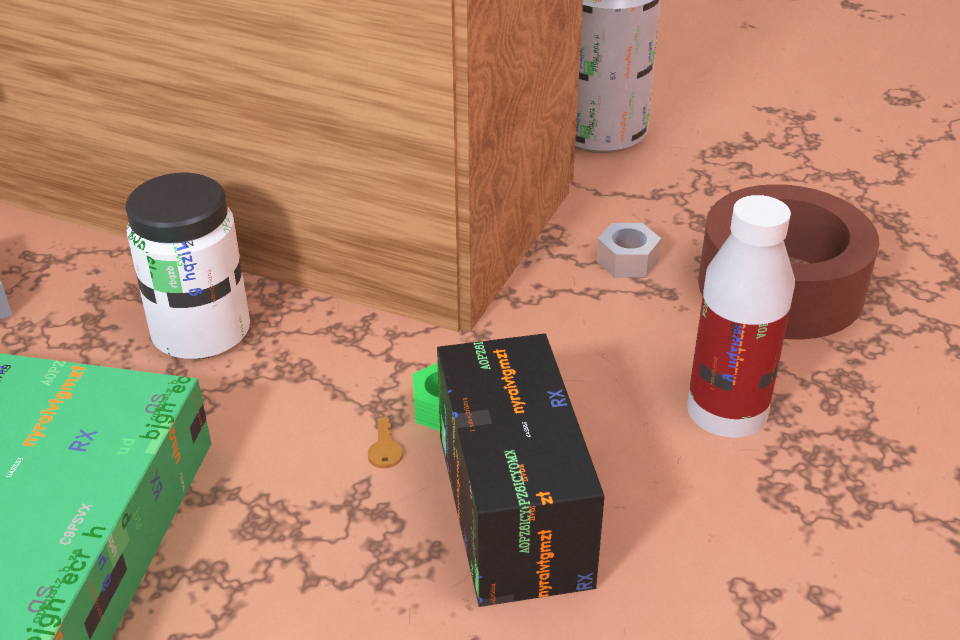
Looking through the camera, the jar @ (187, 265) is about 28.2 inches away.
Looking through the camera, the surface at (535, 434) is about 24.1 inches away.
Looking through the camera, the nut @ (628, 250) is about 32.5 inches away.
Looking through the camera, the surface at (415, 184) is about 28.7 inches away.
